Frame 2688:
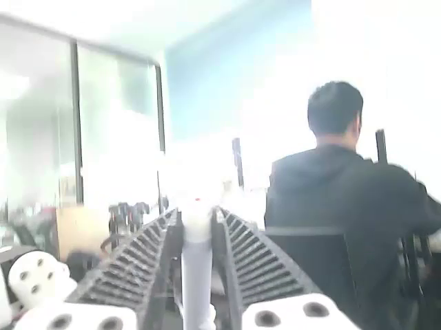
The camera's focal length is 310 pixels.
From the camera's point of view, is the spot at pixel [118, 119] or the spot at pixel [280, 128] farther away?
the spot at pixel [118, 119]
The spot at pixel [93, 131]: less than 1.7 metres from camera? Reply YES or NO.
NO
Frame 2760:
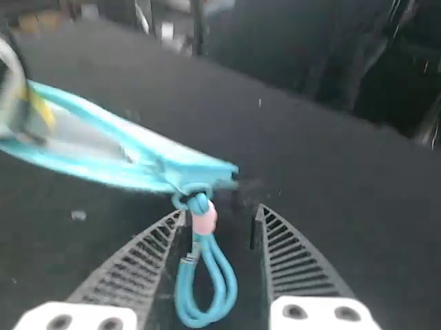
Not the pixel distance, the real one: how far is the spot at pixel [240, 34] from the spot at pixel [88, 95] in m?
approximately 0.40 metres
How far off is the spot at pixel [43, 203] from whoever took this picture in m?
approximately 0.32 metres
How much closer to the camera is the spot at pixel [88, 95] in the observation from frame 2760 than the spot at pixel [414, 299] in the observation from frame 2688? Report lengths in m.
0.33 metres
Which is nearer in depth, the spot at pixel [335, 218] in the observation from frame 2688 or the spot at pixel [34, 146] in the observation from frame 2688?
the spot at pixel [335, 218] in the observation from frame 2688
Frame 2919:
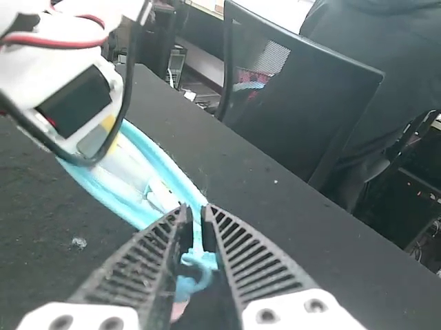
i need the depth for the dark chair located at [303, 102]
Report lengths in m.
approximately 0.68 metres
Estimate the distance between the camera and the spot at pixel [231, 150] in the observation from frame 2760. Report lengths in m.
approximately 0.37 metres
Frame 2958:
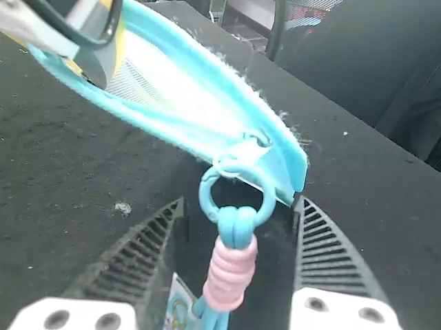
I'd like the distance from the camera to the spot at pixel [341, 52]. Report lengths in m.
approximately 0.62 metres
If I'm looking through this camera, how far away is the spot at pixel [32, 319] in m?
approximately 0.07 metres
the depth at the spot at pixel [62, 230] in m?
approximately 0.24 metres
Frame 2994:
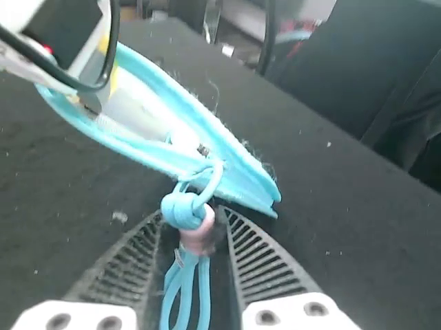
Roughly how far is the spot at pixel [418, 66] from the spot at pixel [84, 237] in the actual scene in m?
approximately 0.59 metres
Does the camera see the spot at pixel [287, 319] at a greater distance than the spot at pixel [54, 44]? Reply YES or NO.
NO
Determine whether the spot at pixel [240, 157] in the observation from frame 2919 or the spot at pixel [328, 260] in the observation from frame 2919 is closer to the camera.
the spot at pixel [328, 260] in the observation from frame 2919
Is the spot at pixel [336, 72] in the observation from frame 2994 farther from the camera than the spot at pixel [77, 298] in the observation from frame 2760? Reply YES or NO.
YES
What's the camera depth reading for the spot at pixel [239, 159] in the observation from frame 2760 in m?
approximately 0.36 metres
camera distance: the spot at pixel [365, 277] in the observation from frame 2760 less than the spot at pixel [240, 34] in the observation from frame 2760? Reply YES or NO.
YES
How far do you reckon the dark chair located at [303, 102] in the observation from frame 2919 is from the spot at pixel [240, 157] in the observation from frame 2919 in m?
approximately 0.26 metres
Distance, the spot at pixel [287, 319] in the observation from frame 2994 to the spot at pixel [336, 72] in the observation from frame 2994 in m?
approximately 0.65 metres
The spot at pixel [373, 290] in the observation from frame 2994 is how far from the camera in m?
approximately 0.27 metres
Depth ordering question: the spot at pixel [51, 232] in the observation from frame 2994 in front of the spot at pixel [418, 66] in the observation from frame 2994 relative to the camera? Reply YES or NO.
YES
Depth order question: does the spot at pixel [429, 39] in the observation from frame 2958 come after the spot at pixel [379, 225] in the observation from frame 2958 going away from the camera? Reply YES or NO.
YES
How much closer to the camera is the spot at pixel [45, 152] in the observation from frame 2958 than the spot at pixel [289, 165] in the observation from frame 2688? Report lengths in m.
0.61 metres
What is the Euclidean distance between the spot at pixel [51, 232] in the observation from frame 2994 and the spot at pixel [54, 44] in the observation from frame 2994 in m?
approximately 0.19 metres
